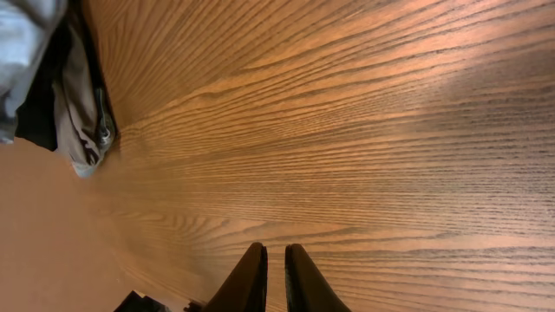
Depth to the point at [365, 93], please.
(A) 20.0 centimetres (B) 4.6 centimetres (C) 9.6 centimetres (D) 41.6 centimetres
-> (A) 20.0 centimetres
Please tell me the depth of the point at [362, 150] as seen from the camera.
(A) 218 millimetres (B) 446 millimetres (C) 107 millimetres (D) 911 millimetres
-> (A) 218 millimetres
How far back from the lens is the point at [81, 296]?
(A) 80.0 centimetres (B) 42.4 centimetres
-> (A) 80.0 centimetres
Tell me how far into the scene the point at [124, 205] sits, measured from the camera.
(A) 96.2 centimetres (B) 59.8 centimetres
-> (B) 59.8 centimetres
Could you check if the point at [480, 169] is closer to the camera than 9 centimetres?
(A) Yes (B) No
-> (B) No
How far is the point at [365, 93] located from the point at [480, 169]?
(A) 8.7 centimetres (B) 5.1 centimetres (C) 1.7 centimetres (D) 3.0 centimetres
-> (A) 8.7 centimetres
